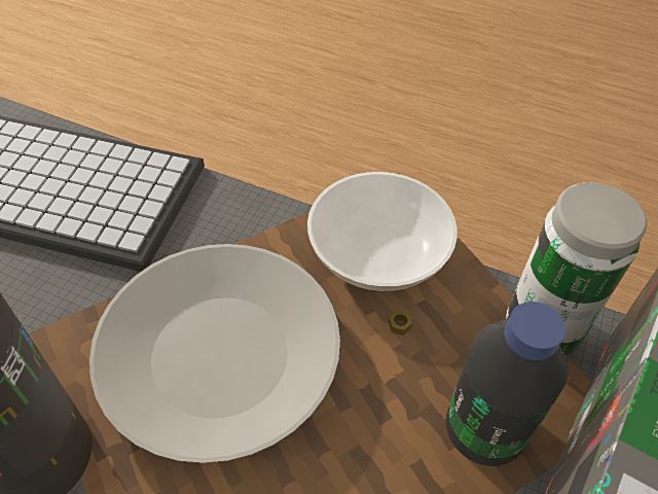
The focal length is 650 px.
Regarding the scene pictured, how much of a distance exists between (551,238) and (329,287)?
0.618 feet

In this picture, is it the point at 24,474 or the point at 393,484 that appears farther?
the point at 393,484

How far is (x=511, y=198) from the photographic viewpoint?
5.103 feet

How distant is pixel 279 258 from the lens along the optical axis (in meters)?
0.52

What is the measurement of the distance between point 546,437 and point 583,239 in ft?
0.50

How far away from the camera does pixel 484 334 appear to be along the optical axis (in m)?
0.39

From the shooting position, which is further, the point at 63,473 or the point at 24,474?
the point at 63,473

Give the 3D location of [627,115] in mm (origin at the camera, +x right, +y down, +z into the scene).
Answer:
(800, -351, 1750)

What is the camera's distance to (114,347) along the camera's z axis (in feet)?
1.57

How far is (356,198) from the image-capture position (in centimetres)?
57.5

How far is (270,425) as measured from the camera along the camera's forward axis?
0.45m

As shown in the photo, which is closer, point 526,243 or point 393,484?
point 393,484

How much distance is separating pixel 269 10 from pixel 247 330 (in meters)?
1.73

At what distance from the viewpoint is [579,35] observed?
1.98 meters

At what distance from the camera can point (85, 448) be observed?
43.7 cm

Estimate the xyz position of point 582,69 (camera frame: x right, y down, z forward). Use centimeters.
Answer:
(72.6, -50.8, 187.3)

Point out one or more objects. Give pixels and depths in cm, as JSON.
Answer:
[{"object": "bowl", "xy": [381, 231], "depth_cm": 57.0}, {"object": "jar", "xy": [582, 255], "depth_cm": 40.8}, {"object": "bottle", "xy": [508, 385], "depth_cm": 37.1}, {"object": "nut", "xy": [402, 317], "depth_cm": 51.4}]

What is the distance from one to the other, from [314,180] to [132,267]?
1064 millimetres
